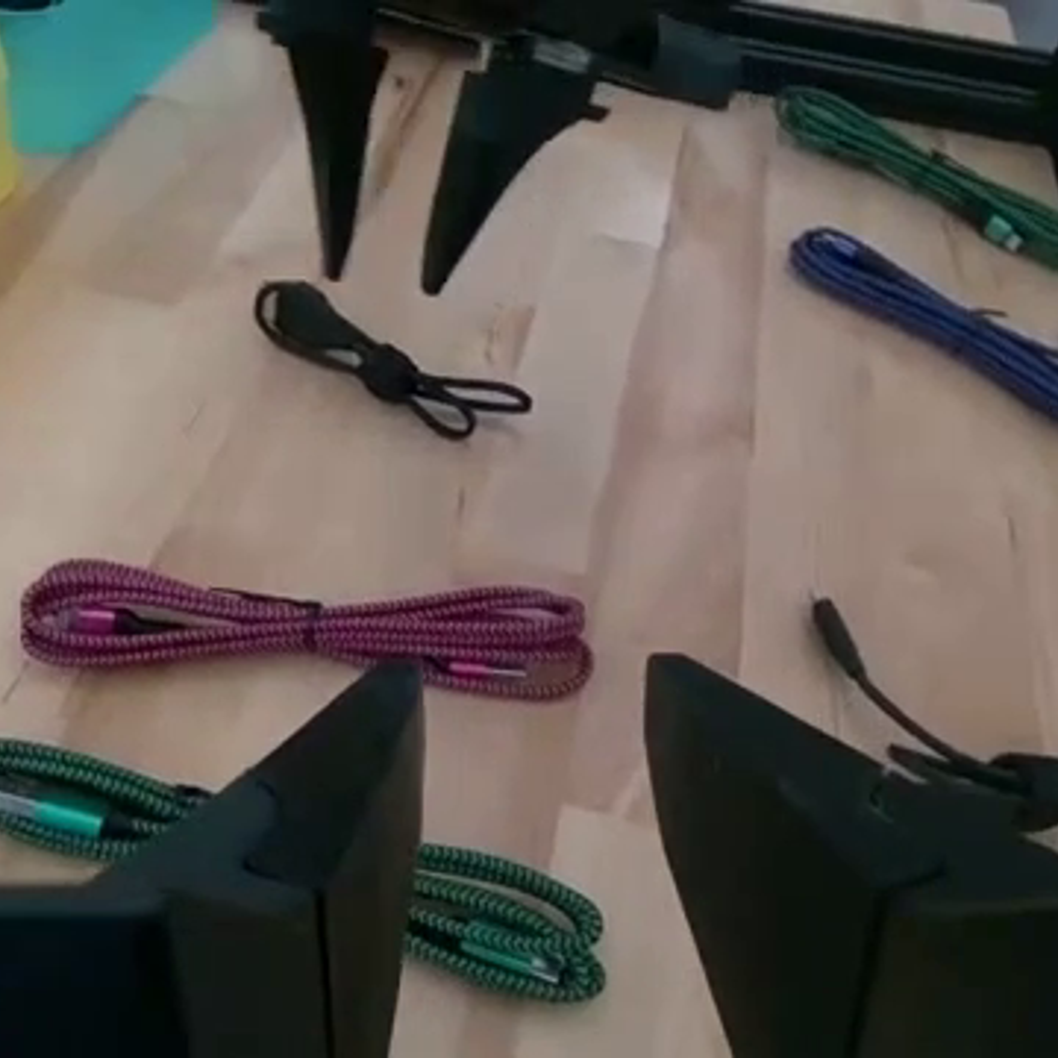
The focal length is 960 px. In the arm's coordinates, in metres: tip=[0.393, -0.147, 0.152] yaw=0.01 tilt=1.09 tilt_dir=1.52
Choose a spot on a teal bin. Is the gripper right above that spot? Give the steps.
Teal bin: pixel (89, 48)
Where the gripper would land: (424, 1057)
Error right in the image ≈ -0.165 m
Error up in the image ≈ 0.390 m
Image right, in the arm's axes = (cos(yaw), sin(yaw)) = (cos(0.01), sin(0.01)) = (1.000, 0.010)
Image up, in the arm's axes = (-sin(yaw), cos(yaw)) = (-0.010, 1.000)
Move = error right × image right + error up × image up = -0.165 × (1.000, 0.010) + 0.390 × (-0.010, 1.000) = (-0.169, 0.388) m
New position = tip + move = (0.393, -0.147) + (-0.169, 0.388) = (0.224, 0.241) m
Distance to move = √((-0.169)² + 0.388²) = 0.423 m
Lined up (within 0.02 m)? 0.423 ≥ 0.02, so no
